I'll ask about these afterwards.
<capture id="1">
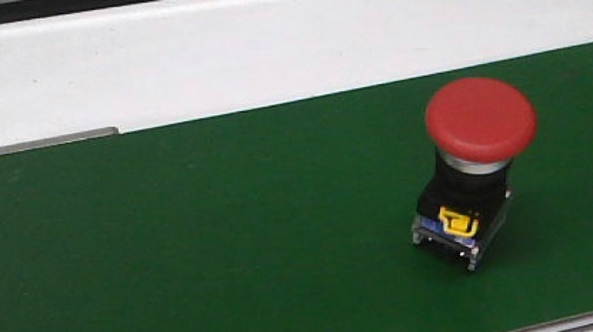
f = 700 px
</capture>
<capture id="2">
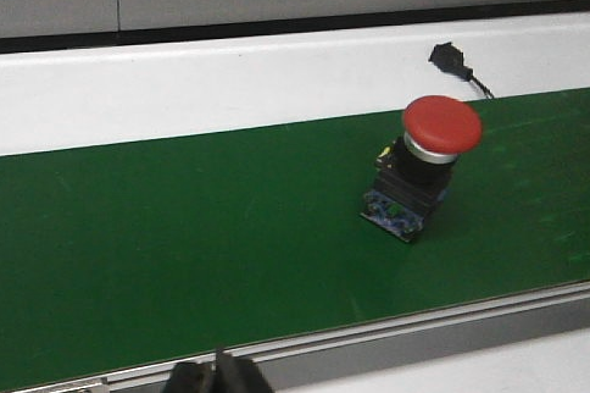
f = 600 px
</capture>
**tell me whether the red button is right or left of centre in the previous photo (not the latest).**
Right.

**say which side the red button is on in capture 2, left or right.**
Right.

